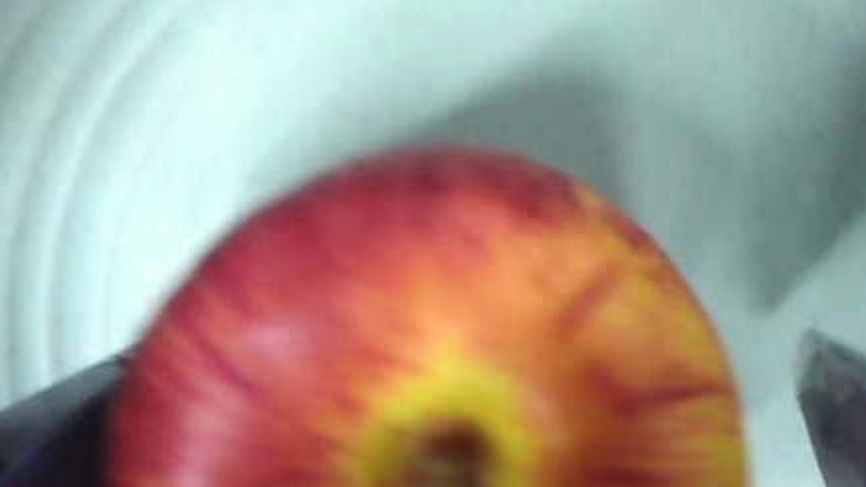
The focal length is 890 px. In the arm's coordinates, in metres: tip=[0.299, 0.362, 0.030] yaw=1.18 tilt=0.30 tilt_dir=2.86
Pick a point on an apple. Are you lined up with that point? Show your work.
Apple: pixel (436, 383)
Spot straight below the gripper: (494, 355)
Error right in the picture ≈ -0.004 m
Error up in the picture ≈ 0.011 m, ignoring height (the point only appears below the landing spot because of the viewpoint)
Picture right, in the arm's axes = (cos(yaw), sin(yaw)) = (cos(1.18), sin(1.18)) = (0.381, 0.925)
Picture up, in the arm's axes = (-sin(yaw), cos(yaw)) = (-0.925, 0.381)
Move = error right · picture right + error up · picture up = -0.004 · (0.381, 0.925) + 0.011 · (-0.925, 0.381) = (-0.012, 0.000) m
New position = tip + move = (0.299, 0.362) + (-0.012, 0.000) = (0.287, 0.362) m
Length of the move = √((-0.012)² + 0.000²) = 0.012 m
Lined up (within 0.02 m)? 0.012 < 0.02, so yes
